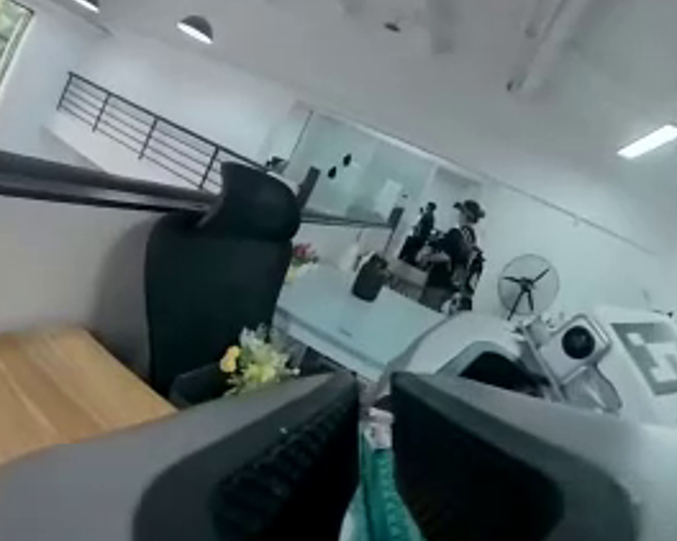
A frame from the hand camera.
(1) What distance is pixel (350, 101) from the camera at, in feet? Reply in plain English.
Solution: 17.6 ft, roughly.
(2) What distance is pixel (321, 75) from the camera at, in feet? Reply in plain English.
Solution: 17.6 ft, roughly.
(3) What distance is pixel (303, 337) from the camera at, in feet? Reply in plain English.
Solution: 4.3 ft, roughly.
(4) What distance is pixel (657, 91) from the camera at, in feet? Reply in plain English.
Solution: 9.7 ft, roughly.
